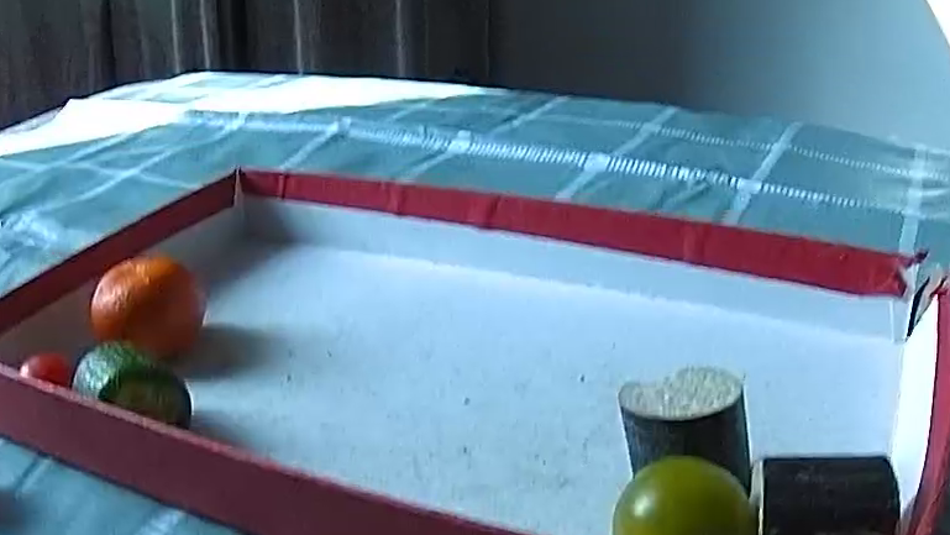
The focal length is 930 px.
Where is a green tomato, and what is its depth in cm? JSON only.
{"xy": [681, 510], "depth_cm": 21.3}
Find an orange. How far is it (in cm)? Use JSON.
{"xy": [146, 304], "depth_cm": 30.3}
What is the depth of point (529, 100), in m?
0.670
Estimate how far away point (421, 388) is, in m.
0.308
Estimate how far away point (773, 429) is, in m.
0.292
